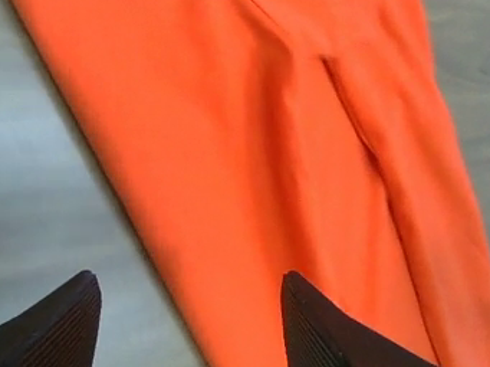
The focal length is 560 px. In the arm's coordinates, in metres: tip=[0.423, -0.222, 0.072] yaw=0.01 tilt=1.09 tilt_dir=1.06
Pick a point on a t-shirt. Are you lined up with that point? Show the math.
T-shirt: at (280, 78)
Spot straight below the gripper: (78, 263)
Error right in the image ≈ 0.086 m
Error up in the image ≈ 0.072 m
Image right, in the arm's axes = (cos(yaw), sin(yaw)) = (cos(0.01), sin(0.01)) = (1.000, 0.010)
Image up, in the arm's axes = (-sin(yaw), cos(yaw)) = (-0.010, 1.000)
Move = error right · image right + error up · image up = 0.086 · (1.000, 0.010) + 0.072 · (-0.010, 1.000) = (0.085, 0.073) m
New position = tip + move = (0.423, -0.222) + (0.085, 0.073) = (0.508, -0.149) m
Distance to move = √(0.085² + 0.073²) = 0.112 m
Lined up (within 0.02 m)? 0.112 ≥ 0.02, so no
